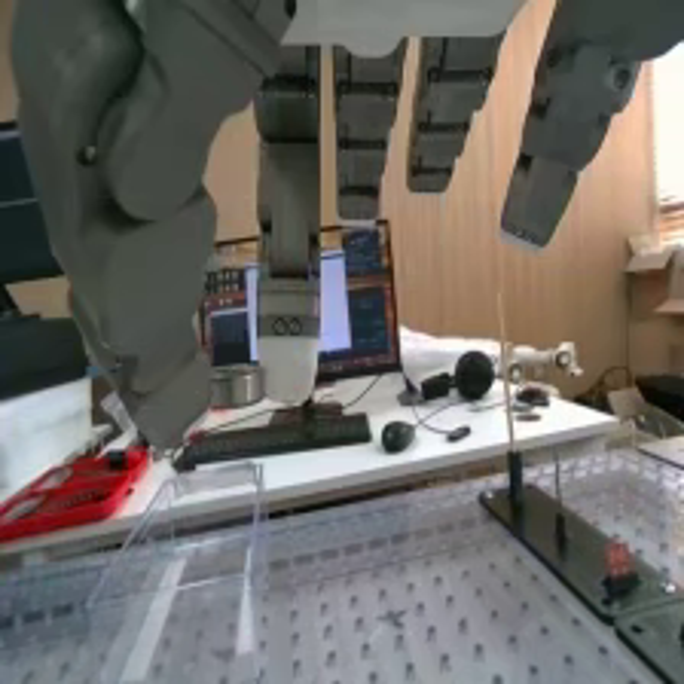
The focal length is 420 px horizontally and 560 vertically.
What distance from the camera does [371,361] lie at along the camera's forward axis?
3.667 feet

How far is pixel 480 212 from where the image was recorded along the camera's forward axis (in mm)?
2732

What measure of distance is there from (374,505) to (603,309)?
10.069ft

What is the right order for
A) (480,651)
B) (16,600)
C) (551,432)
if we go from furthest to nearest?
(551,432) → (16,600) → (480,651)

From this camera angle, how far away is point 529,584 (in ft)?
1.086

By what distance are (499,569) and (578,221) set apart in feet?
9.943

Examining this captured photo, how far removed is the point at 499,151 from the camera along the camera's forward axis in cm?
275.6

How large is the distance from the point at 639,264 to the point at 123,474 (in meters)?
3.259

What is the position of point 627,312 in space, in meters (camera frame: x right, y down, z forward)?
(2.033, -0.150, 3.002)

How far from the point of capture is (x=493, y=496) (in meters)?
0.462

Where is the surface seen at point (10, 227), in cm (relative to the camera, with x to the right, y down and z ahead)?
(-87.4, -22.2, 108.0)

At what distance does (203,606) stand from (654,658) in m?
0.297

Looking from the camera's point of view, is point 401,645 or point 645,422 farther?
point 645,422

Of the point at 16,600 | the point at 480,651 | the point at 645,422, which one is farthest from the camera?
the point at 645,422

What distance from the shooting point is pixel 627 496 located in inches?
17.23

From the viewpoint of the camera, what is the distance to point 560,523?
38.4cm

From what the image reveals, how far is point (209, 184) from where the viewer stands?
102.30 inches

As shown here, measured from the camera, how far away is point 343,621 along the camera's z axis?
0.317 m

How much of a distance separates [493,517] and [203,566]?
29.6cm

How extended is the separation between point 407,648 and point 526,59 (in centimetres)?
320.3

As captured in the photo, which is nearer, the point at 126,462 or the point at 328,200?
the point at 126,462

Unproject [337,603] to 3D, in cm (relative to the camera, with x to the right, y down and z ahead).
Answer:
(-0.7, 16.1, 33.9)
